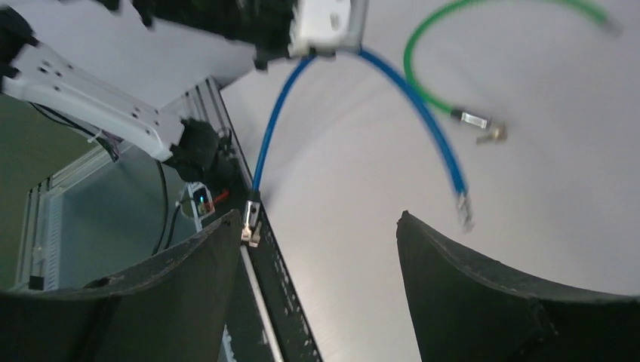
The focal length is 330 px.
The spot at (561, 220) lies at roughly 40 cm from the camera.
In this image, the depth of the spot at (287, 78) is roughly 69 cm.
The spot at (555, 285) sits 8 cm from the camera.
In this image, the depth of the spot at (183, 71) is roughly 76 cm.
